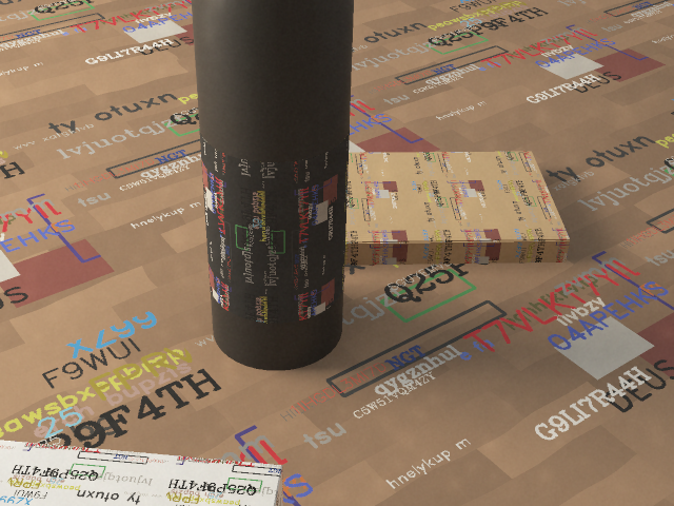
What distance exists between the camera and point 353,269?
717 mm

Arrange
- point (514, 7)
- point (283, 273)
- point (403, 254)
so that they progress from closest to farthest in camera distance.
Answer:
1. point (283, 273)
2. point (403, 254)
3. point (514, 7)

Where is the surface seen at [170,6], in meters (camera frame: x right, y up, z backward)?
(-0.192, 0.283, -1.118)

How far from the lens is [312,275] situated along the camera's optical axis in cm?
59.0

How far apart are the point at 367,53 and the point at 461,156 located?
260 millimetres

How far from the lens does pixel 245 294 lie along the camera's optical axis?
1.948 feet

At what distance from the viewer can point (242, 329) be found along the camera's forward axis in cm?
61.2

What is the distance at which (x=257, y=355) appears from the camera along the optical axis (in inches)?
24.42

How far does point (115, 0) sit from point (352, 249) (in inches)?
22.63

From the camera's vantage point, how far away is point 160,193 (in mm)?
795

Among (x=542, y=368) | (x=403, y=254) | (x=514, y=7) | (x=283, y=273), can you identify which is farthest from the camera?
(x=514, y=7)

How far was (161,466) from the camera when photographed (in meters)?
0.512

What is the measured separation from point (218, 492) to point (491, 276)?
296 millimetres

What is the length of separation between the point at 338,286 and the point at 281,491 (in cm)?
14.8

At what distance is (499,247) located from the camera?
2.358ft

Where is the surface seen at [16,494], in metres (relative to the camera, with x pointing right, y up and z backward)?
(-0.163, -0.123, -0.494)

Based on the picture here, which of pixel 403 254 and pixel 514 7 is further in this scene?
pixel 514 7

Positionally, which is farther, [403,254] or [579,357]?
[403,254]

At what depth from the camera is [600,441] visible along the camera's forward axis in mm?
583

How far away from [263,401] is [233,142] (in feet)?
0.551

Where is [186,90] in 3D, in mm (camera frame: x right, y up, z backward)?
(-146, 159, -947)

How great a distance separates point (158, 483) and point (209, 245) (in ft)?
0.524
